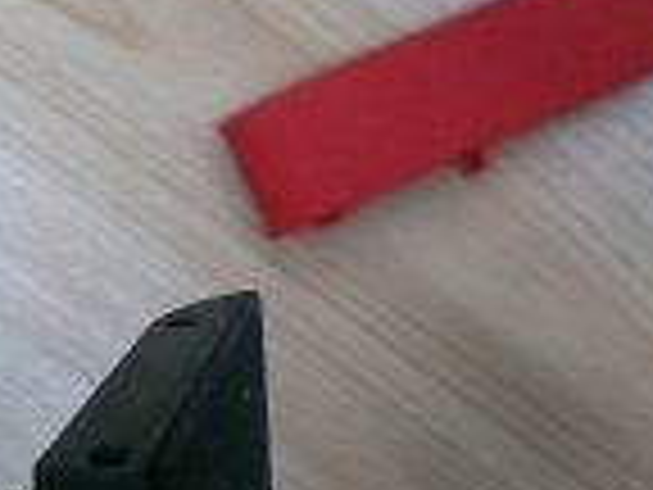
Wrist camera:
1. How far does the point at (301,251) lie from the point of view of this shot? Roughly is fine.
roughly 134 millimeters
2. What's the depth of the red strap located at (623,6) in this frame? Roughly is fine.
roughly 124 millimeters
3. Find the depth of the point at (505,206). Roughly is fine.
roughly 132 millimeters
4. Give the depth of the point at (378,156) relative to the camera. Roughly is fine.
roughly 124 millimeters
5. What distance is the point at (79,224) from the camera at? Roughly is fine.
roughly 135 millimeters
